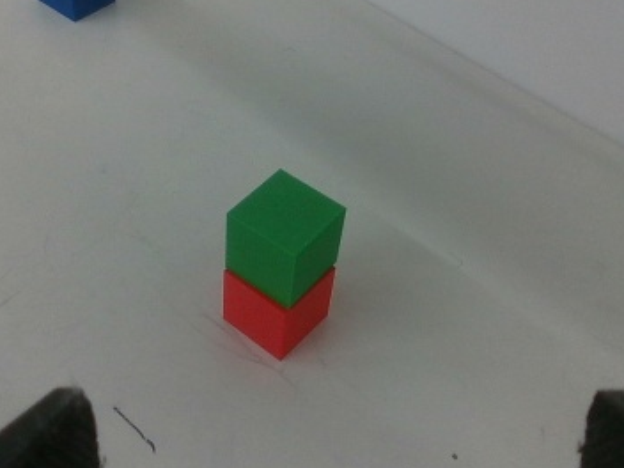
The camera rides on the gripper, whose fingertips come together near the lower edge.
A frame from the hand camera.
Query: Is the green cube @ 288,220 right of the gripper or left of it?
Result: Left
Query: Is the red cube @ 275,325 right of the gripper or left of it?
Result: Left
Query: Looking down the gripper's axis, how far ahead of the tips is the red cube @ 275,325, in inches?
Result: 13.3 inches
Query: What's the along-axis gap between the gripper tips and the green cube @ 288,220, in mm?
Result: 326 millimeters
